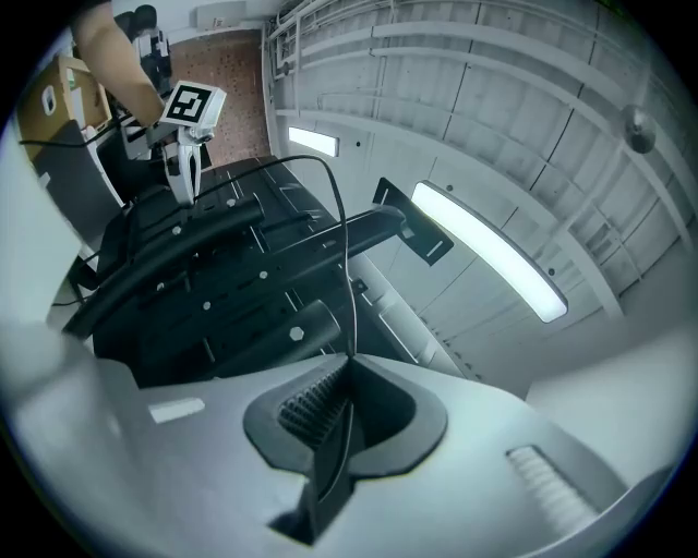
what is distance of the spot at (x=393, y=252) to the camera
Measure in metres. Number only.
2.007
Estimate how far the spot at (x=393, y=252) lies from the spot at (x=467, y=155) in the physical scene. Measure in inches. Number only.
52.6
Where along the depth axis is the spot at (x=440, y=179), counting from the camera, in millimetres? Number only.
1136
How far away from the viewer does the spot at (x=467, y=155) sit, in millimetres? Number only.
780
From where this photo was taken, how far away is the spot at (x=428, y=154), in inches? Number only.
42.9
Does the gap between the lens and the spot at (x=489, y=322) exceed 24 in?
yes
